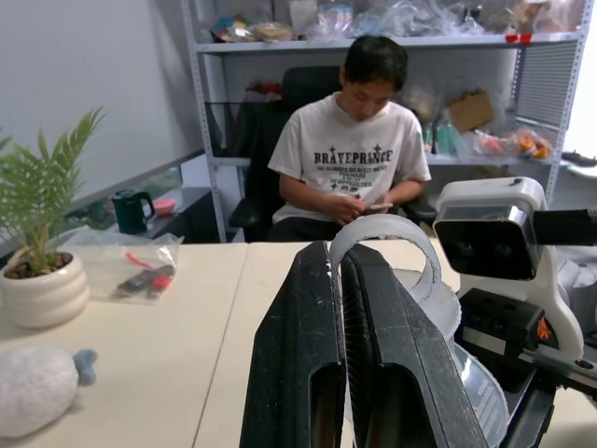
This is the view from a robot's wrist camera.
How far from the camera would you say the spot at (56, 418) is, in centimeters? 33.9 cm
Please tell me the depth of the spot at (503, 300) as seen from the camera. Measure in centimeters. 18.0 cm
Depth reading at the spot at (322, 162), in centimeters? 120.2 cm
If I'm looking through this camera, how far away is the spot at (305, 316), in centimeters? 6.7 cm
Give the 3D distance separating the spot at (466, 332) and the spot at (322, 162). Measure in centimeters. 106.1 cm
how far away is the spot at (72, 378) from the camera in this shot
Measure in centimeters. 34.8 cm
What's the depth of the spot at (518, 131) in this frame, in centimeters? 156.3 cm
